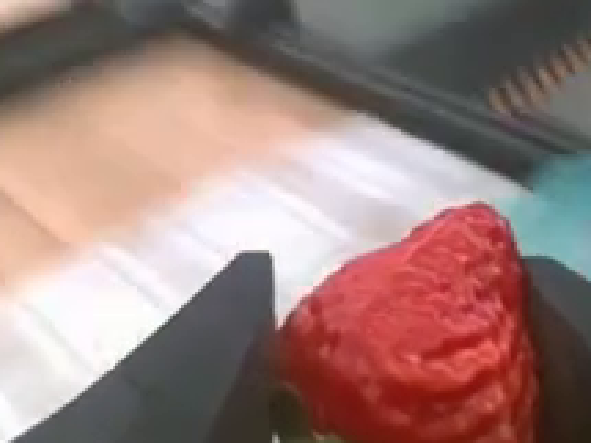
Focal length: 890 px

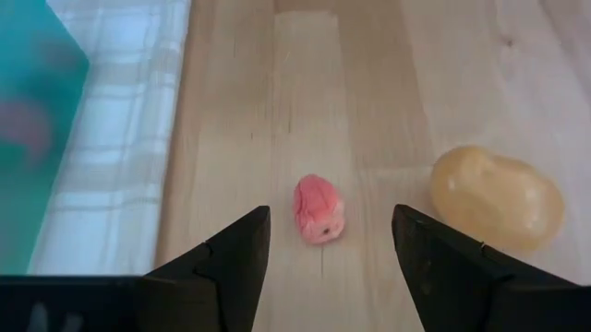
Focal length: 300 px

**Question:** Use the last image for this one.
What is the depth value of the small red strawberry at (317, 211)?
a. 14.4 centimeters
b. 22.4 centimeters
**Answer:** a

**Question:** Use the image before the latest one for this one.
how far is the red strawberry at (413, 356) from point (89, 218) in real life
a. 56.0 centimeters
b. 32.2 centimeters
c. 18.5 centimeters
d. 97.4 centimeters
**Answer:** b

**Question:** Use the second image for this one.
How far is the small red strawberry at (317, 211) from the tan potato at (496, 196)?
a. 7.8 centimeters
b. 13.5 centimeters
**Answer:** a

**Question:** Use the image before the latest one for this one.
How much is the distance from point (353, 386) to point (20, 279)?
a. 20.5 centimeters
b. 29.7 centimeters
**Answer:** b

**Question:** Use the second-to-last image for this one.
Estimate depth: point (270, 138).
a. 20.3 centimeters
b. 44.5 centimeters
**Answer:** b

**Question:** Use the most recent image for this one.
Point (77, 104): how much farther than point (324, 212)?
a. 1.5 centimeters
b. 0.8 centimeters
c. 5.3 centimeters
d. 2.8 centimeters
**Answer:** c

